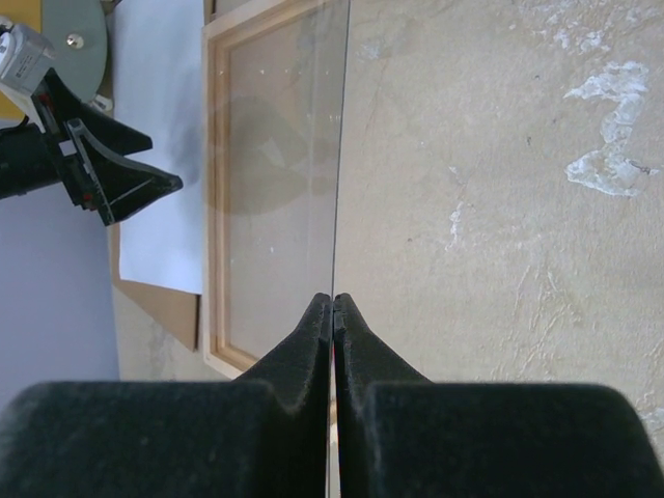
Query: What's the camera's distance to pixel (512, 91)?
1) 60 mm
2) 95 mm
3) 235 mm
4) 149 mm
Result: 3
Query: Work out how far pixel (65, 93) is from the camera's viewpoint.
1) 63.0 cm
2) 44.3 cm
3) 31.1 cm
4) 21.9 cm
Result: 2
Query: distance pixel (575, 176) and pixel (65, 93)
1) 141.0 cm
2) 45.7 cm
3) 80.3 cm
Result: 2
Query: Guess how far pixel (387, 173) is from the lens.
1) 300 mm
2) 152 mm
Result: 1
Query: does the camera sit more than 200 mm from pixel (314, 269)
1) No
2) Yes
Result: 2
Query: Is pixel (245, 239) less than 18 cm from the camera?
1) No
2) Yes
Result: 1
